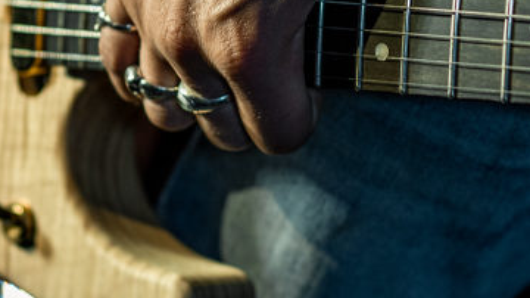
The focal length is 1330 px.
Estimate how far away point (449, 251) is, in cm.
57.2
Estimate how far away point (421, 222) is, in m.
0.56
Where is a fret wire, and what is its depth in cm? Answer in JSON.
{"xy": [508, 24], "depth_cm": 44.3}
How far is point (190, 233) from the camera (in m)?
0.62
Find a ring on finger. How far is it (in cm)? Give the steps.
Position in the image: (198, 101)
Endpoints: (175, 96), (228, 102)
Span in the image = sqrt((228 - 175)**2 + (102 - 96)**2) = 53 px
Physical span ~ 1.9 cm
Distance from the camera = focal length * physical span / span in the image = 1330 * 1.9 / 53 = 47.7 cm
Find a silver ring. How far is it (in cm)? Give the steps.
Position in the image: (146, 87)
Endpoints: (122, 75), (175, 96)
Span in the image = sqrt((175 - 122)**2 + (96 - 75)**2) = 57 px
Physical span ~ 2.1 cm
Distance from the camera = focal length * physical span / span in the image = 1330 * 2.1 / 57 = 49.0 cm
